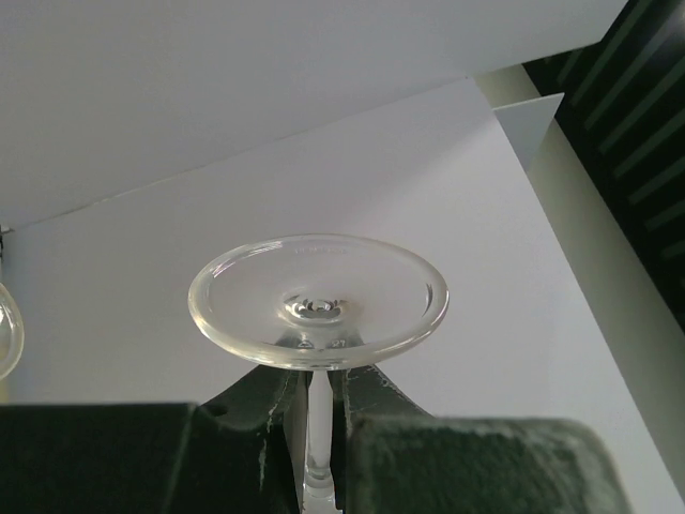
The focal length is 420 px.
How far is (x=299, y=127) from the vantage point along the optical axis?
30.81 inches

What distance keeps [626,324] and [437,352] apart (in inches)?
68.06

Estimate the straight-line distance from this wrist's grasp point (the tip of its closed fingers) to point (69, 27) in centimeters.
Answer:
55.1

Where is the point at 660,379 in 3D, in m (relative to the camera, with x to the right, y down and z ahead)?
(1.412, 0.536, 1.855)

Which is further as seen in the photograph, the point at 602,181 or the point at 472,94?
the point at 602,181

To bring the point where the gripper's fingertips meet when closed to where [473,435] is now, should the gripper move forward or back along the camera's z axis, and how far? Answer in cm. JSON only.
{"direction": "back", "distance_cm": 11.5}

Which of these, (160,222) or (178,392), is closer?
(178,392)

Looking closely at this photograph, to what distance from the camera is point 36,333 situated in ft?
2.276

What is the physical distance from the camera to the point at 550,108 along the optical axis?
1.026 meters

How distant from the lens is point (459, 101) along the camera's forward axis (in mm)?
804

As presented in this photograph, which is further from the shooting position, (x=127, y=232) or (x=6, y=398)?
(x=127, y=232)

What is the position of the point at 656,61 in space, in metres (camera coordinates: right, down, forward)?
(1.267, -0.817, 1.690)

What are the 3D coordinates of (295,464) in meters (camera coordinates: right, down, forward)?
(-0.008, 0.032, 0.065)

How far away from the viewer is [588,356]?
65.5 cm

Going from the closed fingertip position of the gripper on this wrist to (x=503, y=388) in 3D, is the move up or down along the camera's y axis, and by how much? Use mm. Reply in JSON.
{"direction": "down", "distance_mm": 174}

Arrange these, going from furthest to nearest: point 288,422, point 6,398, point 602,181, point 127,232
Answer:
point 602,181
point 127,232
point 6,398
point 288,422

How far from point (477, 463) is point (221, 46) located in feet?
2.135

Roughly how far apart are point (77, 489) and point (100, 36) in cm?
62.5

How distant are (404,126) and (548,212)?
5.285ft

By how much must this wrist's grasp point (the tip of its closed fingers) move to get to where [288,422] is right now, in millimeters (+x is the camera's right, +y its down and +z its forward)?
(-1, 1, -81)

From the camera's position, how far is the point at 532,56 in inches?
31.92

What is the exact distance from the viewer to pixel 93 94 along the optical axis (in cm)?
57.2

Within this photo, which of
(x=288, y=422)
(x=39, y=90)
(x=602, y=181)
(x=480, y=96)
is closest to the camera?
(x=288, y=422)

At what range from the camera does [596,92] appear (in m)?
2.027

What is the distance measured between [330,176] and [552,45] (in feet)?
1.649

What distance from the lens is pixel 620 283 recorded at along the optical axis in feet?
6.547

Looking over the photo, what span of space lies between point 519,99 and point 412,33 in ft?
6.356
